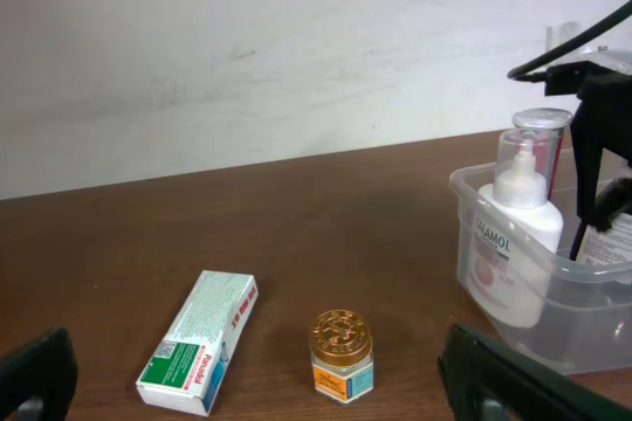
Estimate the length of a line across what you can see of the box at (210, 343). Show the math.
Actual size ≈ 5.3 cm
Opposite edges: (170, 327), (233, 353)
Size in the image = √((233 - 170)² + (353 - 327)²) = 68 px
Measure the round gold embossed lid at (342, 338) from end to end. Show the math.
Actual size ≈ 3.8 cm
Opposite edges: (310, 338), (371, 338)
Size in the image = 371 - 310 = 61 px
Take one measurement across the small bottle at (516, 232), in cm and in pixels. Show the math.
Actual size ≈ 13.7 cm
Opposite edges: (502, 321), (534, 129)
Size in the image = √((534 - 502)² + (321 - 129)²) = 195 px
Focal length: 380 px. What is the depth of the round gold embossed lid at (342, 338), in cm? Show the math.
Depth = focal length · actual size / size in the image = 380 · 3.8 / 61 = 23.7 cm
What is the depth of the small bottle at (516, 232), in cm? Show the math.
Depth = focal length · actual size / size in the image = 380 · 13.7 / 195 = 26.7 cm
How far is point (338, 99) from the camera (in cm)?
58.0
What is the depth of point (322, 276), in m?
0.37
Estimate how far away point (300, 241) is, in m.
0.42
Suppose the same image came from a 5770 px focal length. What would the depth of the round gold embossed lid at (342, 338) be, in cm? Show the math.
Depth = focal length · actual size / size in the image = 5770 · 3.8 / 61 = 359.4 cm
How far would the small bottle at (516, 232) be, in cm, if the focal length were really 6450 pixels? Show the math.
Depth = focal length · actual size / size in the image = 6450 · 13.7 / 195 = 453.2 cm
